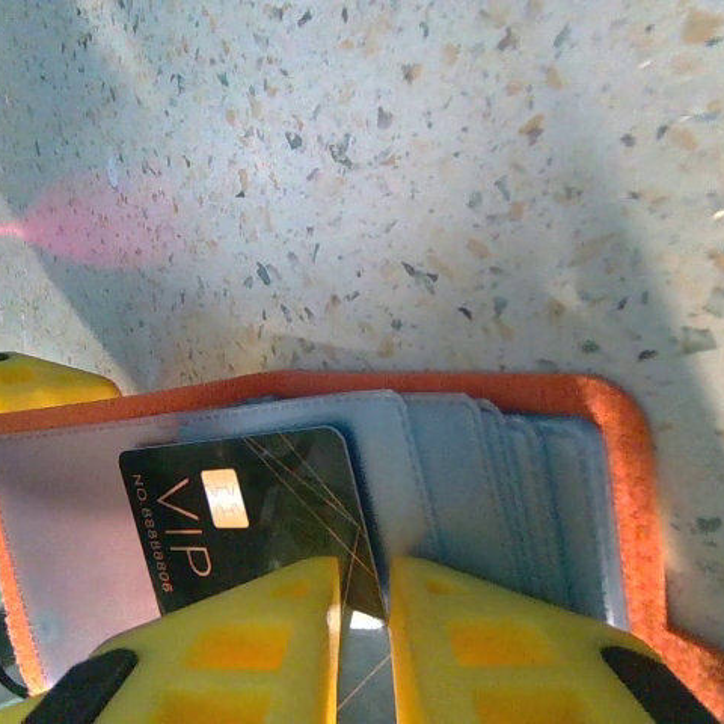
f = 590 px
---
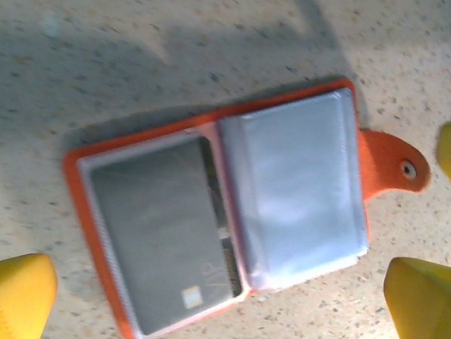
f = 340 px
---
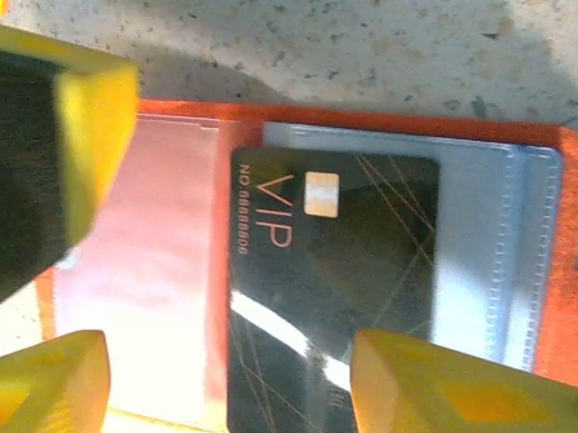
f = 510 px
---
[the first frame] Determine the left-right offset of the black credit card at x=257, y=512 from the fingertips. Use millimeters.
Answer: 18 mm to the left
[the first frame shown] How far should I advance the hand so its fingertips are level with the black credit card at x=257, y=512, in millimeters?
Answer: 11 mm
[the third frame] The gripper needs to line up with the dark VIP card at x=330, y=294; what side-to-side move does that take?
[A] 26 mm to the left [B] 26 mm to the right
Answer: [B]
